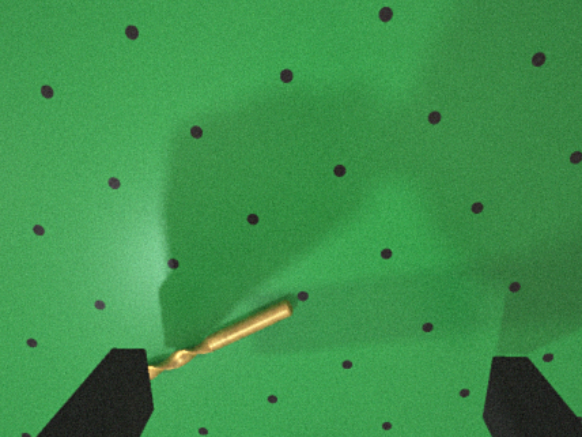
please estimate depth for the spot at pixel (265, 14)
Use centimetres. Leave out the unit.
10.8
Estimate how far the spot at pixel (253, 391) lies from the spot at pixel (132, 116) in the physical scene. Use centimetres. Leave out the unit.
9.5
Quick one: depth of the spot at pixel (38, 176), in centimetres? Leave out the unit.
12.5
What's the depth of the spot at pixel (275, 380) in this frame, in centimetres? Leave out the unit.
14.2
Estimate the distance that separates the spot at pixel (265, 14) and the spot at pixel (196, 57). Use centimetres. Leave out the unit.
2.1
